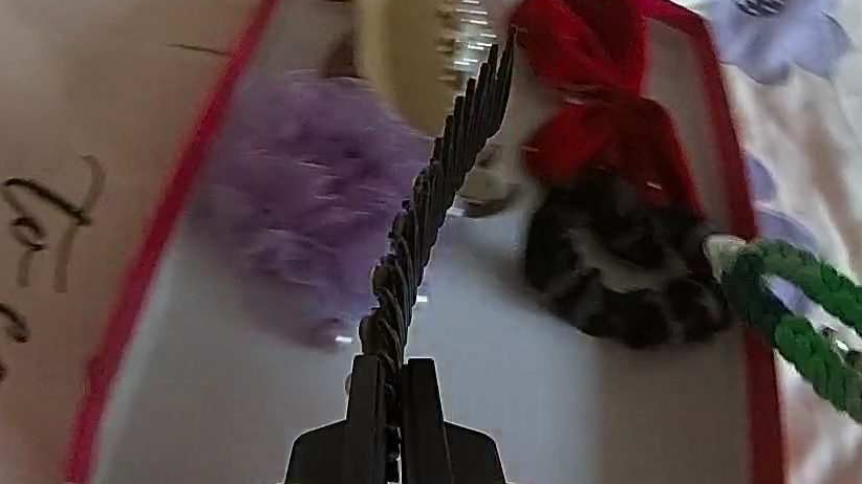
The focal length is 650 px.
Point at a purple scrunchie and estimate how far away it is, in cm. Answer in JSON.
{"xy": [303, 195], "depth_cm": 19.1}
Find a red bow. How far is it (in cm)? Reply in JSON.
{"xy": [584, 78], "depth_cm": 26.7}
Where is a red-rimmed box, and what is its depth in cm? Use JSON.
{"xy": [523, 411], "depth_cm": 19.8}
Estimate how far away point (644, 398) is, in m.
0.21
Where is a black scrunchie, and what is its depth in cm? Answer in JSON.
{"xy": [619, 277], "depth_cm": 22.1}
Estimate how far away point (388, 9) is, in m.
0.24
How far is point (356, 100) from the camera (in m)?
0.20
